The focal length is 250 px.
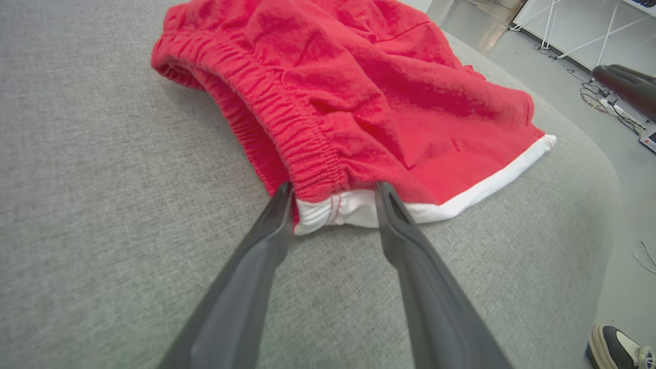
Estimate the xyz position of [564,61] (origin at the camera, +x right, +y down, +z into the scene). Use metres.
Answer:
(2.798, -1.368, 2.832)

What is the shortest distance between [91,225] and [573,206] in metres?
0.336

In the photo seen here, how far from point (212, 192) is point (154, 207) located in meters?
0.023

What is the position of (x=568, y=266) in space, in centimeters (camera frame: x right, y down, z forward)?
(17.2, 6.4, 17.2)

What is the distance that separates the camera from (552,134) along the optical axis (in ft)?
0.981

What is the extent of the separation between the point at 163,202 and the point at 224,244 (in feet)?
0.101

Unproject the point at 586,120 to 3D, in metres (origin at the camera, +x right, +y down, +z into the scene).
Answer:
(1.948, -0.430, 1.806)

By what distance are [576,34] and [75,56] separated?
4.188 meters

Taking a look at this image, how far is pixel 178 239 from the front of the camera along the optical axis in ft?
0.312

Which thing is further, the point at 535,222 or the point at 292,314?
the point at 535,222

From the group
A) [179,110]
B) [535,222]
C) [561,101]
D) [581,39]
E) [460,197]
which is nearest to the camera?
[179,110]

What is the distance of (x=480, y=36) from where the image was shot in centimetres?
243.0

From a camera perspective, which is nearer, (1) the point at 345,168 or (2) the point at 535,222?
(1) the point at 345,168

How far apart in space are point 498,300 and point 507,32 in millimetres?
3939

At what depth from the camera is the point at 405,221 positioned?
3.41 inches

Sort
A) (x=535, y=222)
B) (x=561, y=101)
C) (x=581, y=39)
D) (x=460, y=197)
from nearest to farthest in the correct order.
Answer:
(x=460, y=197), (x=535, y=222), (x=561, y=101), (x=581, y=39)

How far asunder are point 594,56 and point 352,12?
404.6 cm

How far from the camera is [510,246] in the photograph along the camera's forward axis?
0.158m

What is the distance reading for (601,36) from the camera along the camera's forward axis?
2.520 meters

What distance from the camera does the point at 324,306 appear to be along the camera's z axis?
0.099 meters

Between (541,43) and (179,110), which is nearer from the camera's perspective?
(179,110)

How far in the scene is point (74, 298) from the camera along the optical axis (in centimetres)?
7.5

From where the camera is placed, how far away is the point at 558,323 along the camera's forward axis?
142 mm
